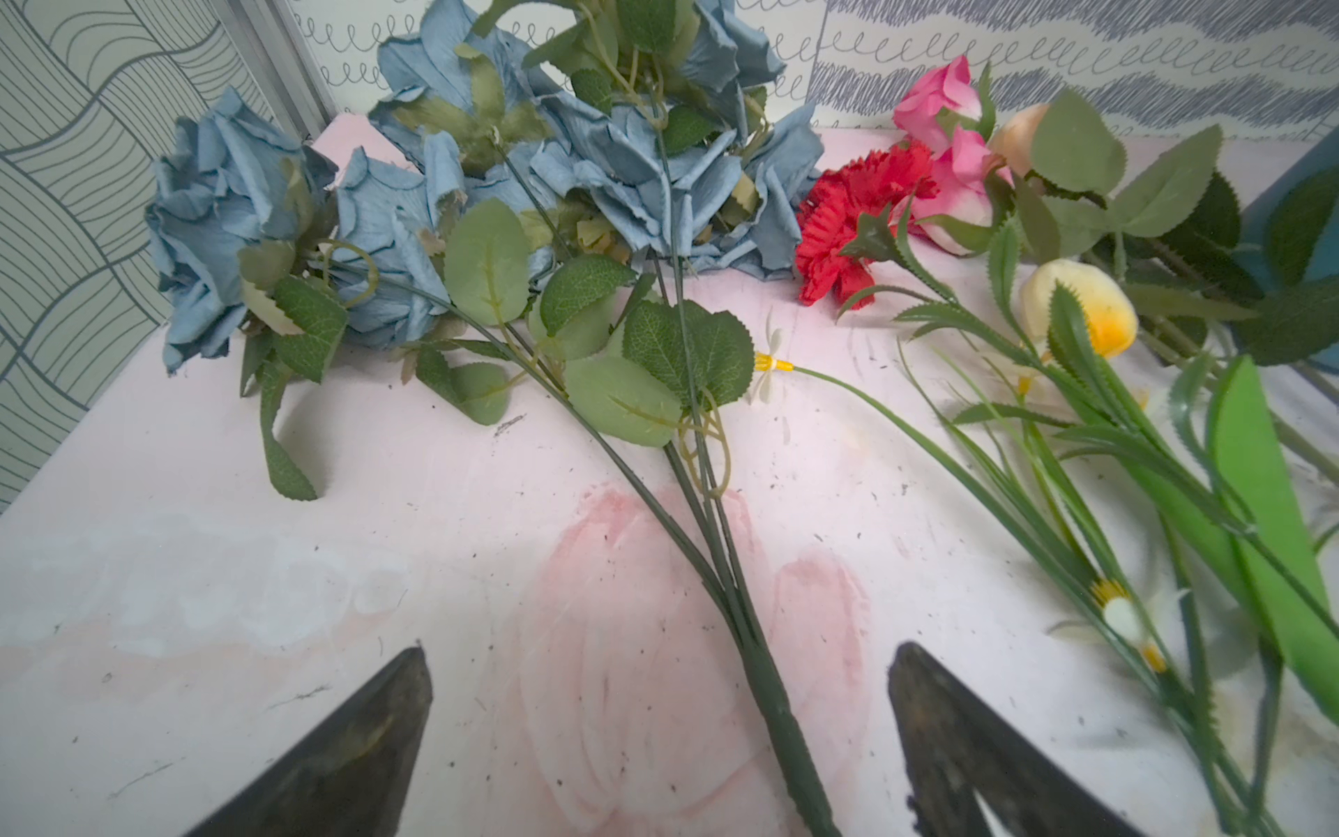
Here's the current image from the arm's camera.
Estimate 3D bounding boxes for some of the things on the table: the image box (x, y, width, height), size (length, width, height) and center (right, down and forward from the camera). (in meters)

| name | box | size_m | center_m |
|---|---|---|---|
| yellow white artificial flower | [1091, 580, 76, 93] | [0.024, 0.016, 0.021] | [0.135, 0.059, 0.146] |

